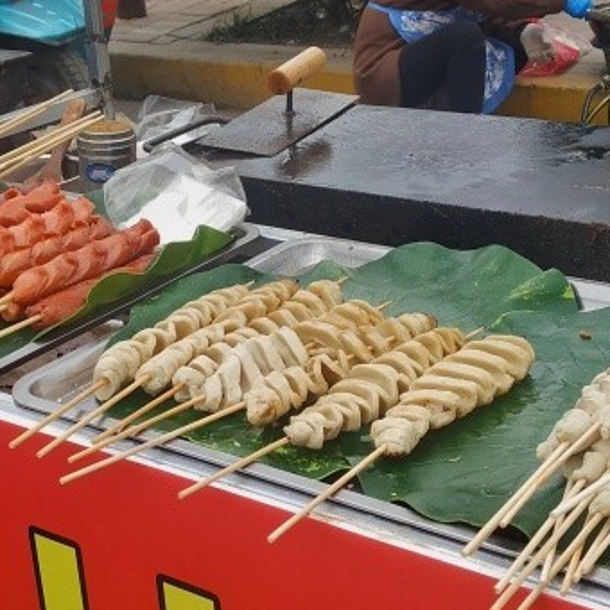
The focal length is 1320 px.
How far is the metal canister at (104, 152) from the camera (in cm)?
354.7
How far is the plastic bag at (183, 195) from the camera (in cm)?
309.4
